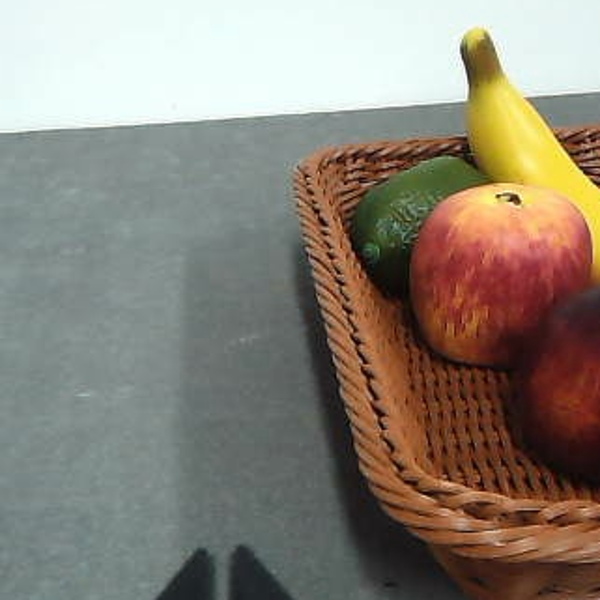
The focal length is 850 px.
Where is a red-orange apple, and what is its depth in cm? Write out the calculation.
Pixel: (501, 251)
Edge pixels: (424, 338), (558, 194)
Size in the image = √((558 - 424)² + (338 - 194)²) = 197 px
Real size ≈ 7.5 cm
Distance = focal length · real size / size in the image = 850 · 7.5 / 197 = 32.4 cm
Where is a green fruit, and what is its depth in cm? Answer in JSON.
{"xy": [389, 214], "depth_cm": 38.6}
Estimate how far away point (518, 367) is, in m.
0.287
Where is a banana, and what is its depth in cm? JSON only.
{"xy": [514, 144], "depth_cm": 39.4}
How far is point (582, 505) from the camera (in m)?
0.208
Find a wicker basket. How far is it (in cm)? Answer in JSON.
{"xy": [535, 544], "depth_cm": 20.5}
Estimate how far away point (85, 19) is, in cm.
65.3
